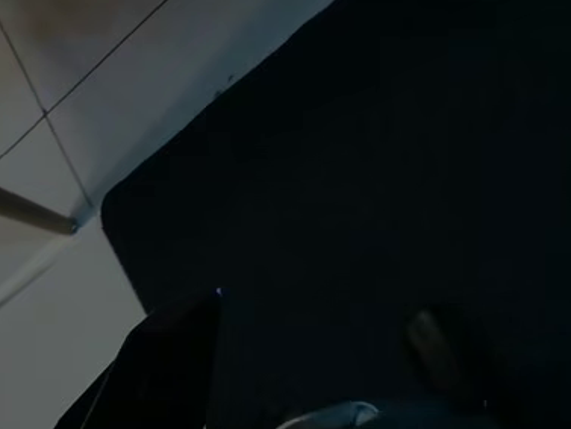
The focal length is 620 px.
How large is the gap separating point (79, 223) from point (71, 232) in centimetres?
1.8

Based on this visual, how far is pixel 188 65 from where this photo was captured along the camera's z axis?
83.6cm

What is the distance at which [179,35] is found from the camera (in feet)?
2.766

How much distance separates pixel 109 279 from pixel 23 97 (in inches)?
12.50

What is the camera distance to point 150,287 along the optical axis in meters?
0.756

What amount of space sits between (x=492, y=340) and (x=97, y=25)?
27.01 inches

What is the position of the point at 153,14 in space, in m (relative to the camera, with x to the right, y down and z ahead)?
(-0.179, -0.274, 0.857)

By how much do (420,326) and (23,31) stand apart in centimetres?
74.3

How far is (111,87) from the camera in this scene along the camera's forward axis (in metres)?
0.884

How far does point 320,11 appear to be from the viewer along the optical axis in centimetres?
69.7

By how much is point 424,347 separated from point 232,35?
46.9cm

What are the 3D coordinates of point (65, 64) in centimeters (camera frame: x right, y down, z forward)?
(-31.5, -21.7, 91.8)

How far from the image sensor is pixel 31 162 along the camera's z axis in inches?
36.93

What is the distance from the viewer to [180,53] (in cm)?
84.1

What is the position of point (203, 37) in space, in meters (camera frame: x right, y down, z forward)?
(-0.108, -0.236, 0.828)

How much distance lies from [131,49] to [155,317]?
83.9 cm

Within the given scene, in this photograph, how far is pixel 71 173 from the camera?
2.953 ft

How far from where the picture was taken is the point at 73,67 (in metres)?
0.912
